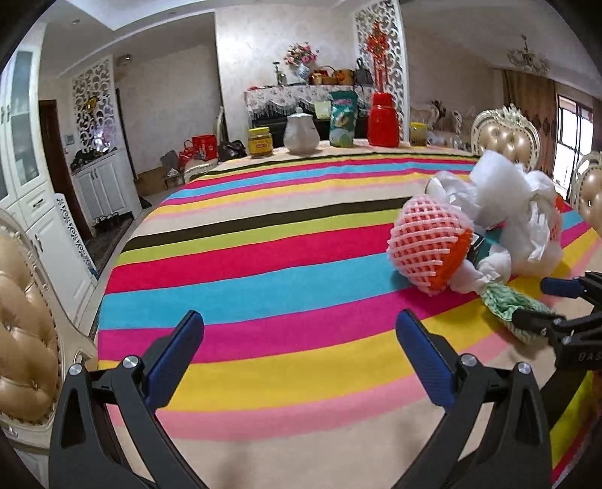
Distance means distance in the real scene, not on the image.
Operator: Between pixel (294, 49) and pixel (435, 308), how far is it? No need to be exact.
Robot: That's roughly 3.0 m.
Operator: Estimate the camera's range to pixel (435, 308). No need to be exact.
Robot: The camera is 0.2 m from pixel (435, 308).
Operator: Where along the depth axis is pixel (295, 99), counting from the camera? No need to be exact.
Robot: 2.1 m from the camera.
Operator: From pixel (224, 126), how far is pixel (284, 160)? No need to be exact.
Robot: Around 2.2 m.
Operator: Compute the depth of pixel (284, 160) in camera coordinates. No need to be exact.
Robot: The depth is 0.7 m.
